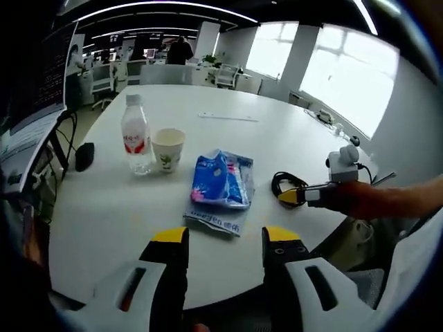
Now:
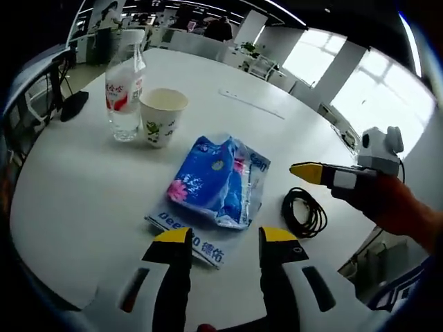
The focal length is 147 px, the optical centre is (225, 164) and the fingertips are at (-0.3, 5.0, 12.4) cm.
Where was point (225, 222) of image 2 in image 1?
[233, 204]
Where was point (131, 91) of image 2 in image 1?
[146, 137]
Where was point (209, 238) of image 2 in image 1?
[226, 219]
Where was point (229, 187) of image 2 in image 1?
[229, 184]
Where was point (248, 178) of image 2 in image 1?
[240, 175]
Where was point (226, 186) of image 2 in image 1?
[227, 183]
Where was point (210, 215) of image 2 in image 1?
[223, 202]
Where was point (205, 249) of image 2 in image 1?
[226, 226]
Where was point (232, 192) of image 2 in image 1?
[232, 187]
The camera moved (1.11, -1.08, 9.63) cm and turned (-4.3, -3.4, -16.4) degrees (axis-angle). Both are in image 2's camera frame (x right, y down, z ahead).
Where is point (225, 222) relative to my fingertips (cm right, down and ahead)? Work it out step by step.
Same point in image 1: (233, 204)
Lens distortion: small
With the camera's turn undone = (233, 204) rotated by (4.3, 3.4, 16.4) degrees = (232, 194)
Shift in y = 194 - 222 = -28 px
Pixels from centre = 194 - 164 = 30 px
Depth = (focal length · move down - pixels from centre · move ahead) / shift = (147 · (-1.08) - 30 · 9.63) / (-28) = (-158.76 - 288.9) / (-28) = -447.66 / (-28) = 16.0 cm
Right of the camera ≈ 0.0 cm
Down from the camera ≈ 6.6 cm
Offset = (right, down, depth) - fingertips = (0.0, 6.6, 16.0) - (-0.3, 5.0, 12.4) = (0.3, 1.6, 3.6) cm
Would closing now pinch that exact spot? no
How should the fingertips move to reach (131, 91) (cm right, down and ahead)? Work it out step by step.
Same point in image 1: (146, 137)
Lens distortion: too large to triangulate
Depth ≈ 14.2 cm
Right of the camera ≈ -12.0 cm
Down from the camera ≈ -9.4 cm
Offset = (right, down, depth) - fingertips = (-12.0, -9.4, 14.2) - (-0.3, 5.0, 12.4) = (-11.7, -14.4, 1.8) cm
Would closing now pinch that exact spot? no
